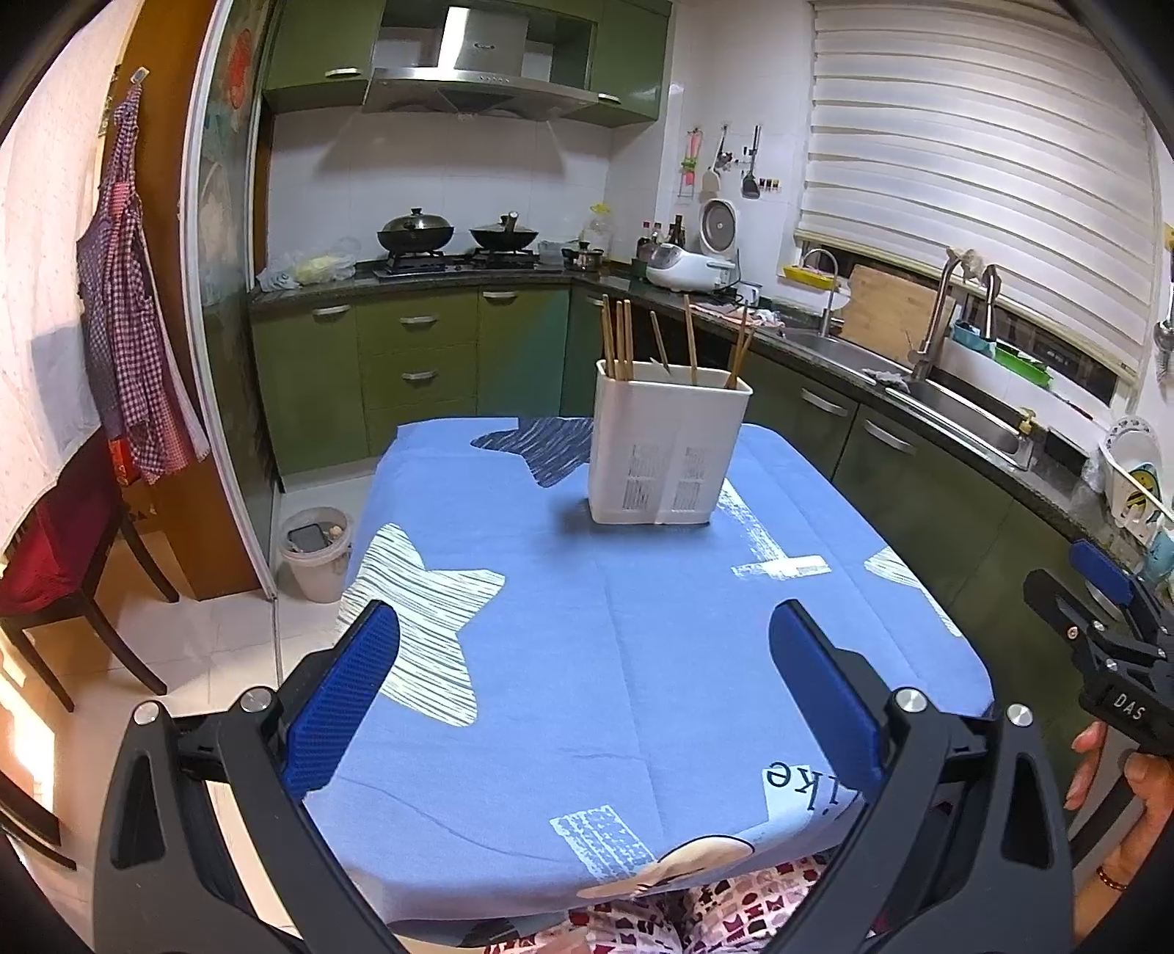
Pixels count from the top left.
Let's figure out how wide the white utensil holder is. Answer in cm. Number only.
14.0
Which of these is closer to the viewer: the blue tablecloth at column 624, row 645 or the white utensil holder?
blue tablecloth
